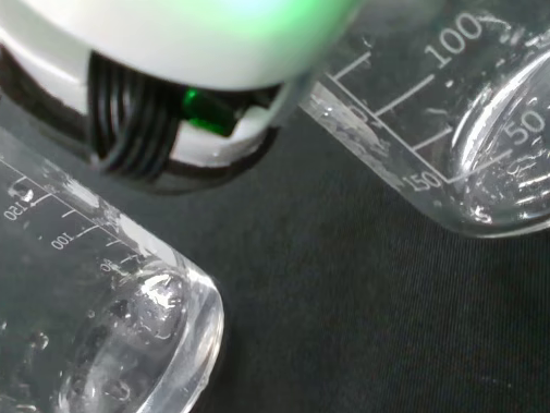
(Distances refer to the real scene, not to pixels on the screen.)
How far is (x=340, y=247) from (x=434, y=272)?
0.105 ft

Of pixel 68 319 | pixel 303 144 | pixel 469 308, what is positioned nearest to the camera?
pixel 469 308

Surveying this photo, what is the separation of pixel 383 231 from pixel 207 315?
5.6 centimetres

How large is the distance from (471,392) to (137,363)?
86 millimetres

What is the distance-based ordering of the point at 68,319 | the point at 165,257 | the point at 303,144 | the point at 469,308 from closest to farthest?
the point at 469,308 → the point at 68,319 → the point at 165,257 → the point at 303,144

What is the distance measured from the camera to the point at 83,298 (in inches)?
6.54

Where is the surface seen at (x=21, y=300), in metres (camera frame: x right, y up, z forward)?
(-0.060, -0.022, 0.156)

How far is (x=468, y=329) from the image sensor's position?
0.138 m

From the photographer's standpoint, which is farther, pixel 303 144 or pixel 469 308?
pixel 303 144

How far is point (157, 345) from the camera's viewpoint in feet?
0.578

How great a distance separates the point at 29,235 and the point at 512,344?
0.356ft

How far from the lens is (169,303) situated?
18.1 cm

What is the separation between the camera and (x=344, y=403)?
0.148 m

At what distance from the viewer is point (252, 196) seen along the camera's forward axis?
22.2 centimetres

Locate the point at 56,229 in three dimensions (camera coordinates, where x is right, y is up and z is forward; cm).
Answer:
(-5.3, -0.6, 16.1)

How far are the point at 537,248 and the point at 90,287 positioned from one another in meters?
0.105

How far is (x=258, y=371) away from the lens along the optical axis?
172mm

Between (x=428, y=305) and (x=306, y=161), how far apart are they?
78 millimetres

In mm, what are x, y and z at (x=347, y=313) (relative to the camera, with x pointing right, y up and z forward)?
(18, -26, 163)

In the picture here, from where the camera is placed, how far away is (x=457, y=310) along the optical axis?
0.469ft

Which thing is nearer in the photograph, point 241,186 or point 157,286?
point 157,286

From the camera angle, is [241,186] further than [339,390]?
Yes

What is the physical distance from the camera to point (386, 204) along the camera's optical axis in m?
0.177
